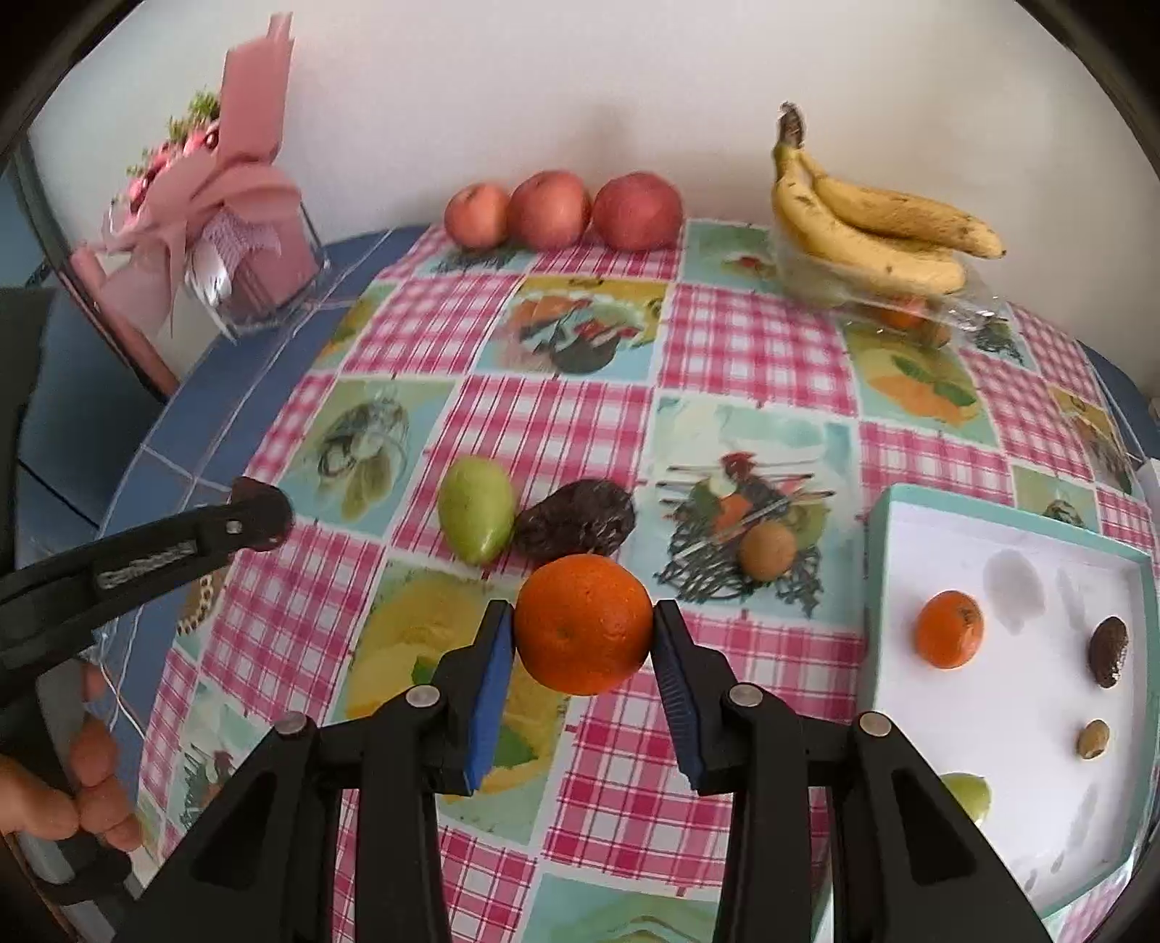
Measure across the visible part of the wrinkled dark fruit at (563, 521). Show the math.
Actual size ≈ 5.5 cm
Endpoints: (515, 528), (634, 512)
Apparent size = sqrt((634 - 515)^2 + (528 - 512)^2) = 120 px
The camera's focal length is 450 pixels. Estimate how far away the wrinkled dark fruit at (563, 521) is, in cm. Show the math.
Depth = focal length * actual size / apparent size = 450 * 5.5 / 120 = 20.6 cm
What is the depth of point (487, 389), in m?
0.28
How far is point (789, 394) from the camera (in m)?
0.24
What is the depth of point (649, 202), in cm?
29.8
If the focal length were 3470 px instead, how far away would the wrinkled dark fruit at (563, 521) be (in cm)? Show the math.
Depth = focal length * actual size / apparent size = 3470 * 5.5 / 120 = 159.0 cm
